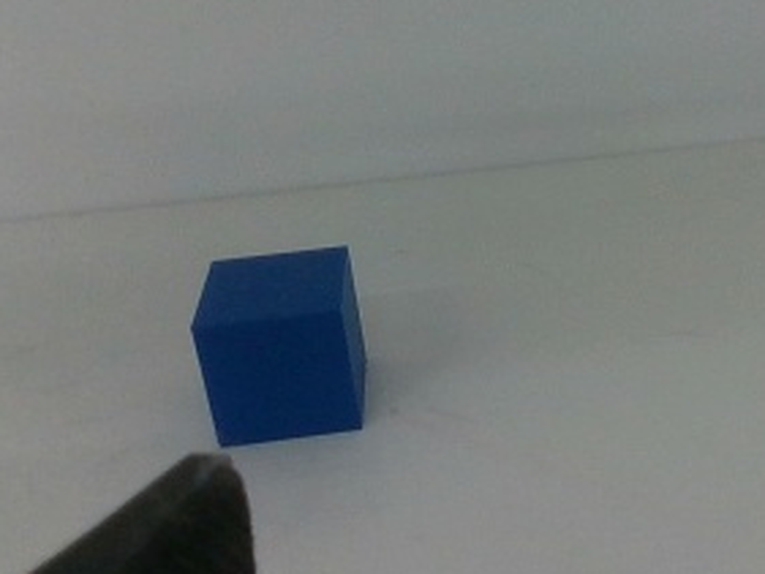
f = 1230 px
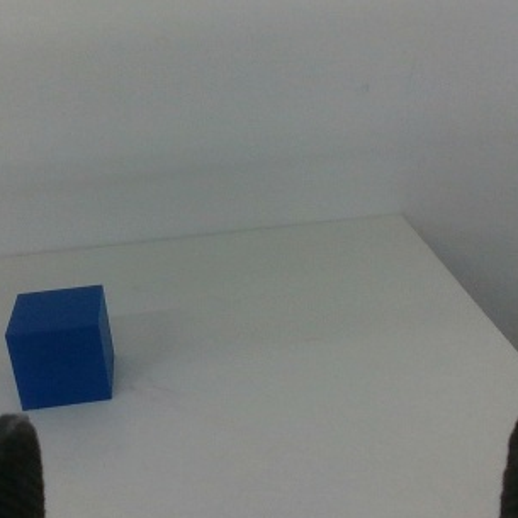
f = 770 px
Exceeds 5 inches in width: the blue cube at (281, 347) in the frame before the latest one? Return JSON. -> {"value": false}
